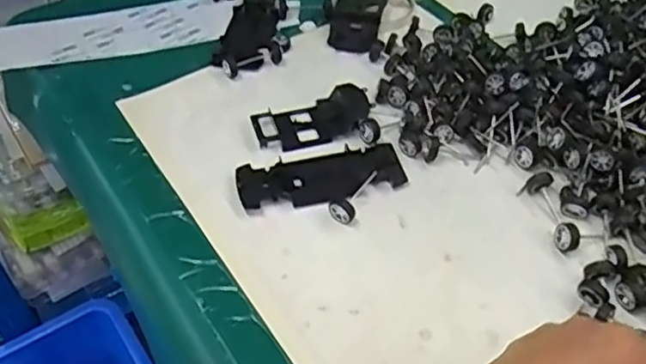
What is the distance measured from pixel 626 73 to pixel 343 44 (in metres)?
0.246

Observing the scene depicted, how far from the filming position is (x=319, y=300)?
1.405ft

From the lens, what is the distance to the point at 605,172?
47.9cm

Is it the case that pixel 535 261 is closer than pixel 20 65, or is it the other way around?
pixel 535 261

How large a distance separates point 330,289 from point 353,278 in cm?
1.8

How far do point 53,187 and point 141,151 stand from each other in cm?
36.5

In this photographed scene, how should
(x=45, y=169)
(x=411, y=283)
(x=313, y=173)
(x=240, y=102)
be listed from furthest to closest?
(x=45, y=169)
(x=240, y=102)
(x=313, y=173)
(x=411, y=283)

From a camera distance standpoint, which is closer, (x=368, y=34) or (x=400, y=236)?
(x=400, y=236)

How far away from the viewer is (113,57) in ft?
2.050

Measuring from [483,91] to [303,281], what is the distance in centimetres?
22.6

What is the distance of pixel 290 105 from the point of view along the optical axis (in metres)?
0.556

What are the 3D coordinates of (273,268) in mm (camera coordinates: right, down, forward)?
(-33, 58, 444)

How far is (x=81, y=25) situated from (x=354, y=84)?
28.8 centimetres

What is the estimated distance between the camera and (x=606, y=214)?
46.2 cm

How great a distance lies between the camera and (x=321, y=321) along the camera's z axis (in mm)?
419

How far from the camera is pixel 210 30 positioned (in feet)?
2.124

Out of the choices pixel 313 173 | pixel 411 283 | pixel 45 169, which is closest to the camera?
pixel 411 283

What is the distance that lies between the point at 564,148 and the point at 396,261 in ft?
0.506

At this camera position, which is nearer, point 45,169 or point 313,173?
point 313,173

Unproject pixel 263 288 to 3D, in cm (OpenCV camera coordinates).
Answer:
(-3.9, 7.1, 43.4)

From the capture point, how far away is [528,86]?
20.68 inches

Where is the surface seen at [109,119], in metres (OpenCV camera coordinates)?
(-0.180, -0.053, 0.555)

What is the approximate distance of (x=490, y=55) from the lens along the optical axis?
59.3 cm
